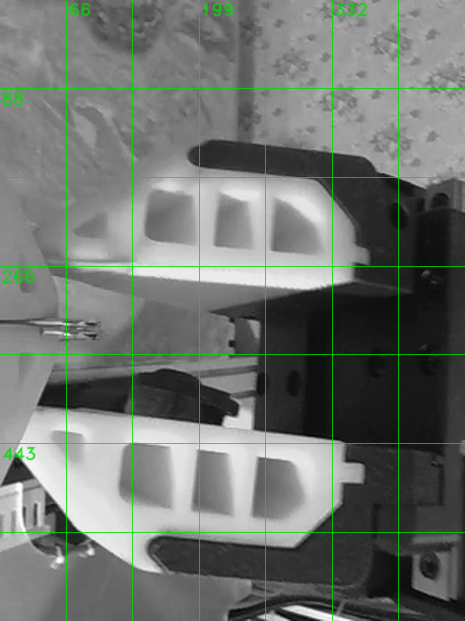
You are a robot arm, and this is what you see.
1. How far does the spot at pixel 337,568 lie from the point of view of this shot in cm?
11.0
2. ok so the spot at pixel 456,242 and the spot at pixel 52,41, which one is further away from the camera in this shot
spot at pixel 52,41
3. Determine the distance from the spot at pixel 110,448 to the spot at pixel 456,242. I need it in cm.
8.1
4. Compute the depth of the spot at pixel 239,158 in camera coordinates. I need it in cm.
11.8
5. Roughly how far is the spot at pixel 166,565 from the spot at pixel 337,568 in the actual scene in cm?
3.1
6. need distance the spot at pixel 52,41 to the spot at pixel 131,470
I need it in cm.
46.4
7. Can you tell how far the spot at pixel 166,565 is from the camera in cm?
10.4
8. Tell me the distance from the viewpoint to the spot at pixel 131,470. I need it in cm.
11.5
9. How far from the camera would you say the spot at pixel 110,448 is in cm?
10.5
